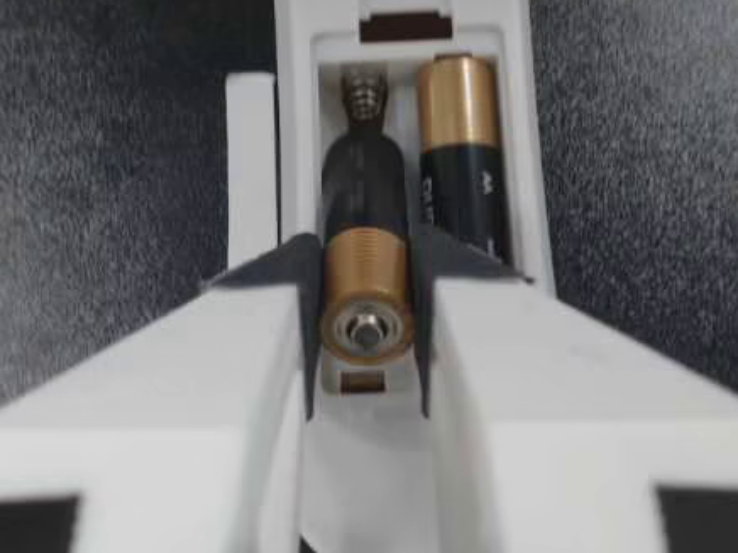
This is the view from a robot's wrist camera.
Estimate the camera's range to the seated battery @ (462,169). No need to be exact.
7 inches

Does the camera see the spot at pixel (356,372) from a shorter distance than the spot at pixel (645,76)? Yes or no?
Yes

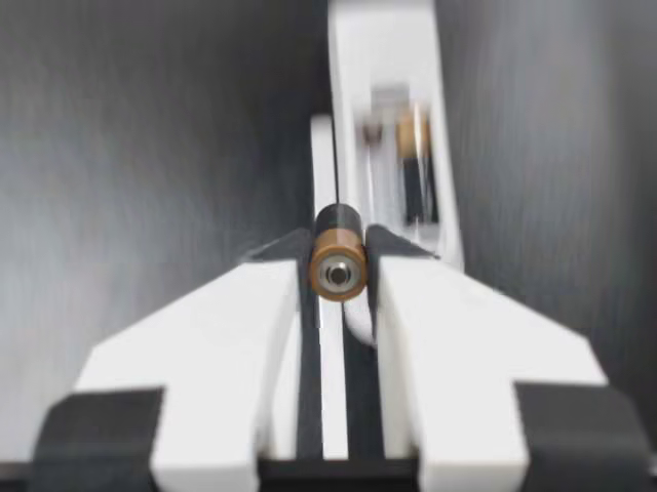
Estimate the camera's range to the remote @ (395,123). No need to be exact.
10 inches

